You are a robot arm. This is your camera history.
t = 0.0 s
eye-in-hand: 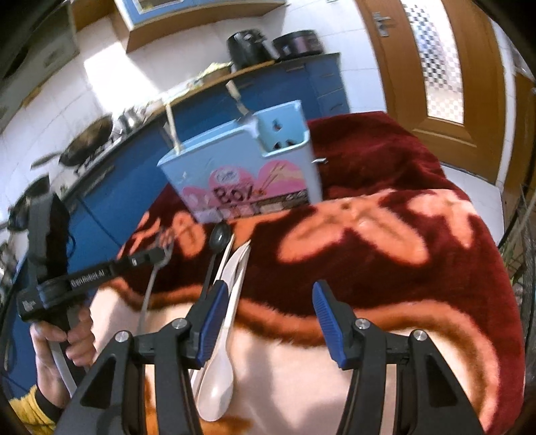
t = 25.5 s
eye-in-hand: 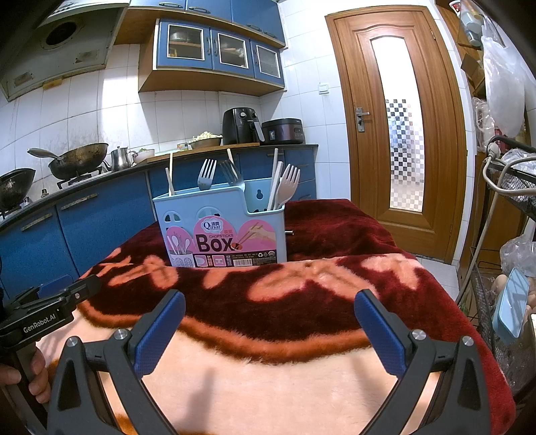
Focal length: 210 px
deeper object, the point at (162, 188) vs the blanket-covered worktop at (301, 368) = The point at (162, 188).
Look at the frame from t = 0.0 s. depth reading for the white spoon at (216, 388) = 0.119 m.
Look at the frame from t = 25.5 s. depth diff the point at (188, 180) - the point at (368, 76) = -0.193 m.
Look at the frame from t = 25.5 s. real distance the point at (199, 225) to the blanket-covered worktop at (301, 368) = 0.211 m.
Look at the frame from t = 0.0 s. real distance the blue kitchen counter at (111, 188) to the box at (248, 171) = 0.611 m.
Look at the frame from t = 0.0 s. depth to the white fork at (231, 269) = 0.189 m.
